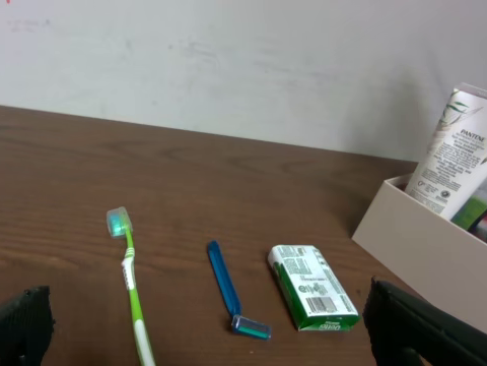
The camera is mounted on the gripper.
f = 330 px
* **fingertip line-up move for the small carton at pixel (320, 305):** Right 10.4 cm and down 15.0 cm
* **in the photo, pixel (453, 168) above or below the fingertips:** Above
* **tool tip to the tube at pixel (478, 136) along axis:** 22.6 cm
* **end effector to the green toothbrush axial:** 22.1 cm
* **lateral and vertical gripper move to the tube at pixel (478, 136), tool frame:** Right 26.0 cm and down 2.3 cm
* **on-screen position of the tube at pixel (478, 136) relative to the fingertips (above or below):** Above
